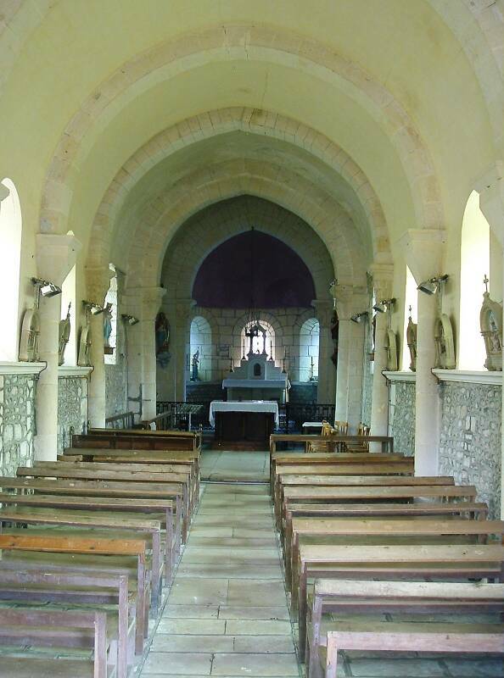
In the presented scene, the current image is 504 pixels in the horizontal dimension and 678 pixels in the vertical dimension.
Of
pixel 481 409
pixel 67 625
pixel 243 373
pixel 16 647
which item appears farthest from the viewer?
pixel 243 373

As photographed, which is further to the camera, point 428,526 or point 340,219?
point 340,219

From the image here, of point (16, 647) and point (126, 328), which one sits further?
point (126, 328)

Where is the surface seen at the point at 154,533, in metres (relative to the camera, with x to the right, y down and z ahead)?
(-0.74, 1.46, 4.89)

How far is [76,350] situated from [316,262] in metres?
10.1

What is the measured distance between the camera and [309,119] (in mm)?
10812

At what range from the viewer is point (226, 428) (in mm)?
15367

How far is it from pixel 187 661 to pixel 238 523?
3.89m

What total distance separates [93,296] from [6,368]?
3.94m

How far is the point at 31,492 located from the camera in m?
7.16

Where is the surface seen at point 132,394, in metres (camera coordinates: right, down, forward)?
(-2.64, 1.23, 14.41)

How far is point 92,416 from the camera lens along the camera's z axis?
1128cm

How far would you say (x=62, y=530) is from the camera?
21.1 ft

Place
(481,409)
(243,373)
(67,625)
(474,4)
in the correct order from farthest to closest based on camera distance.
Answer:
(243,373) → (481,409) → (474,4) → (67,625)

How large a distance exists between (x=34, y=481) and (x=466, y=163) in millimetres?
5679

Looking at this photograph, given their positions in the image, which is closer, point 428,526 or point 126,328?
point 428,526

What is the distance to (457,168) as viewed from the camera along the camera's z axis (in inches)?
297

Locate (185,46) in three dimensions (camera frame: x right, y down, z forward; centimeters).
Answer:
(-88, -388, 862)

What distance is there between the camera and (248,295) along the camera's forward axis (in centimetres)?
2317

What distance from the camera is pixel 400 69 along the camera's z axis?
7.89 metres

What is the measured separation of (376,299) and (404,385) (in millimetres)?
1864

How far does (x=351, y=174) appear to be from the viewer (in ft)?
36.5

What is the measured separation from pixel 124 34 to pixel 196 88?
222cm
